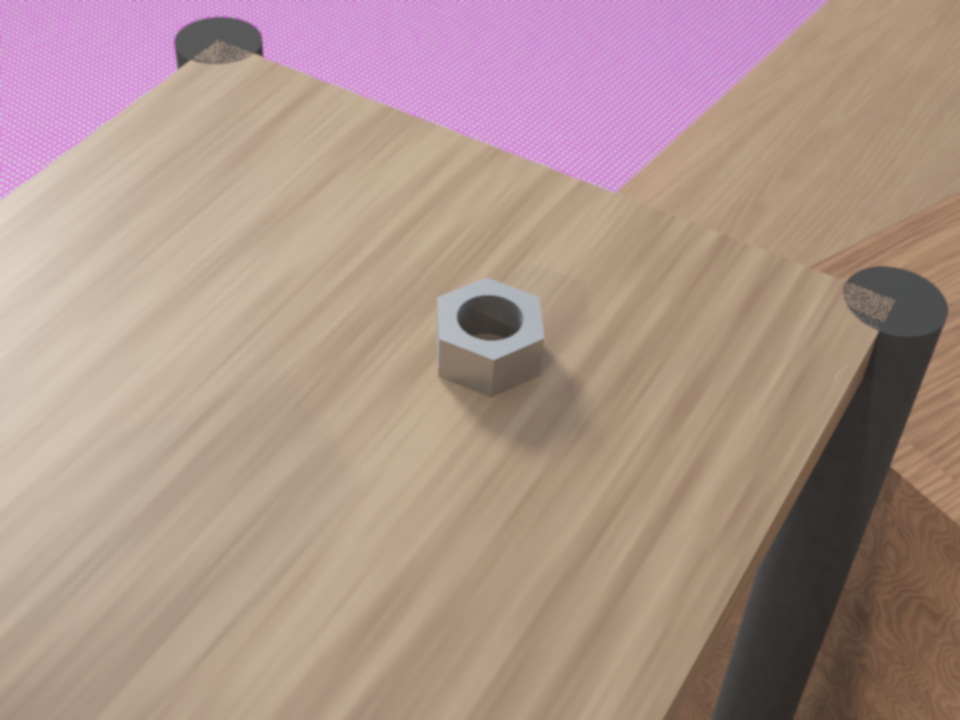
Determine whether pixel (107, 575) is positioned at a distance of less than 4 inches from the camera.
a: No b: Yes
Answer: a: No
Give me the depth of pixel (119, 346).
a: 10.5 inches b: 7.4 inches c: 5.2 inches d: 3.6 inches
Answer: a: 10.5 inches
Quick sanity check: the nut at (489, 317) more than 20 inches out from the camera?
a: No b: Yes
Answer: a: No
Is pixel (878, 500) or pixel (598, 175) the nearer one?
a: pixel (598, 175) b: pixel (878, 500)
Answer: b: pixel (878, 500)
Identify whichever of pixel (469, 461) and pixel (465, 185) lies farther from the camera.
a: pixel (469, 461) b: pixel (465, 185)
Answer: b: pixel (465, 185)
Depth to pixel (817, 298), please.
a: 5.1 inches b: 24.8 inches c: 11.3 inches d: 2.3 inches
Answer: c: 11.3 inches
